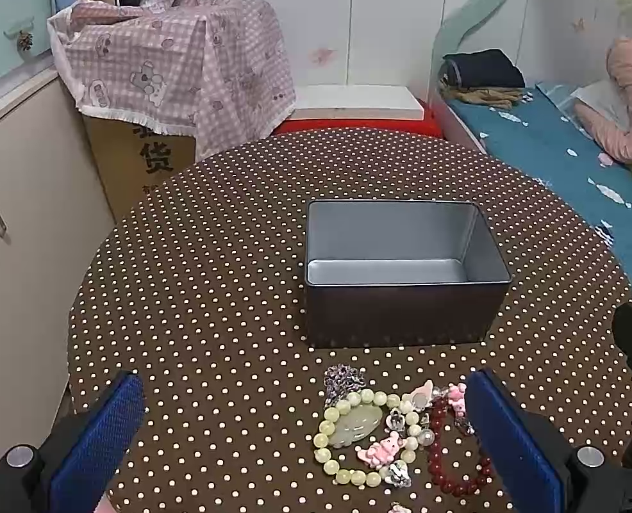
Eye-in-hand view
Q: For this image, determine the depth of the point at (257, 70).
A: 1174 mm.
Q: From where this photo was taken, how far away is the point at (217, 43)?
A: 891 mm.
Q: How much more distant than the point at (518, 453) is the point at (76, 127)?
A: 901 mm.
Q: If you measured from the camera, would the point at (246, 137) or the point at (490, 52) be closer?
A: The point at (246, 137).
